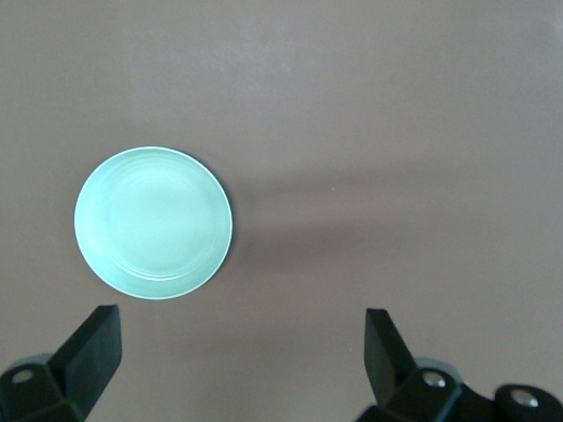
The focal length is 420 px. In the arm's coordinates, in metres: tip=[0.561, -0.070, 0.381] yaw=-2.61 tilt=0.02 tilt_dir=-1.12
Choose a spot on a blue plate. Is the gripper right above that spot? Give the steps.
Blue plate: pixel (153, 211)
Spot straight below the gripper: (262, 182)
Gap right in the image ≈ -0.142 m
Gap up in the image ≈ -0.035 m
Image right, in the arm's axes = (cos(yaw), sin(yaw)) = (cos(-2.61), sin(-2.61)) = (-0.862, -0.507)
Image up, in the arm's axes = (-sin(yaw), cos(yaw)) = (0.507, -0.862)
Move = gap right × image right + gap up × image up = -0.142 × (-0.862, -0.507) + (-0.035) × (0.507, -0.862) = (0.105, 0.102) m
Target = tip + move = (0.561, -0.070) + (0.105, 0.102) = (0.666, 0.032) m
Length of the move = √(0.105² + 0.102²) = 0.146 m
Lined up (within 0.02 m)? 0.146 ≥ 0.02, so no
